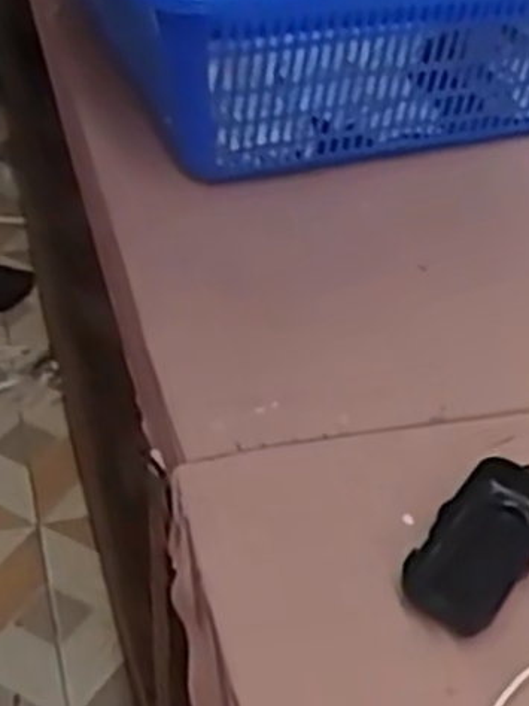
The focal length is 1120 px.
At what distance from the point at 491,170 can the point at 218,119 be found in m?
0.22

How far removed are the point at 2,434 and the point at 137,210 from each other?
0.84m

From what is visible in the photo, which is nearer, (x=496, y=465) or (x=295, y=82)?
(x=496, y=465)

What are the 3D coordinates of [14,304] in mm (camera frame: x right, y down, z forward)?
(-373, -69, 1737)

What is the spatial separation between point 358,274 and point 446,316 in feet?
0.21

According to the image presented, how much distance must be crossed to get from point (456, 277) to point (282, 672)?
0.33m

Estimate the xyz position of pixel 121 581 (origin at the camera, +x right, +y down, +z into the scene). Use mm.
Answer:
(-172, 277, 1352)

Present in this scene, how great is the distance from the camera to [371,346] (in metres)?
0.69

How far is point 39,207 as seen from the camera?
6.210ft

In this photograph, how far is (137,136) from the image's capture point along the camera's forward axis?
0.84m

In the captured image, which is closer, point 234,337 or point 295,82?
point 234,337

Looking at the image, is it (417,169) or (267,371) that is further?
(417,169)

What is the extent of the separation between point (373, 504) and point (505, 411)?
0.399 feet

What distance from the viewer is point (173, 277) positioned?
0.73 m

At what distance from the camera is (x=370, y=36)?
0.77 metres

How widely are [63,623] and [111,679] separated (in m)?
0.12

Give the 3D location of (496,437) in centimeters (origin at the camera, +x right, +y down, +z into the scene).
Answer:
(13.7, 4.9, 64.6)

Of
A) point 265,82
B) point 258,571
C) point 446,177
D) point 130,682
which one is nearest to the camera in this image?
point 258,571

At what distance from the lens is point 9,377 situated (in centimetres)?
163.4

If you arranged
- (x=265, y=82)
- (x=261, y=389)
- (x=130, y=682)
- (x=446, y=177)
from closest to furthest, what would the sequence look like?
(x=261, y=389) < (x=265, y=82) < (x=446, y=177) < (x=130, y=682)

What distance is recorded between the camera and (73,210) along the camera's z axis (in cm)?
188.3

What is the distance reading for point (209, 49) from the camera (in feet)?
2.43

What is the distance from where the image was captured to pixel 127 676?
1248 mm
